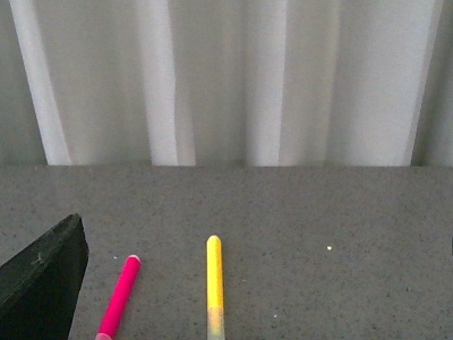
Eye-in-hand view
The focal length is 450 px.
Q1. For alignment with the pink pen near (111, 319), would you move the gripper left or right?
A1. Left.

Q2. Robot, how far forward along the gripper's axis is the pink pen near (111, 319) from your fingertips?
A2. 19.0 cm or so.

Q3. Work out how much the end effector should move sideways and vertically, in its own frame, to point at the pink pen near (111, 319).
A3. Shift 11.3 cm left and 28.3 cm down.

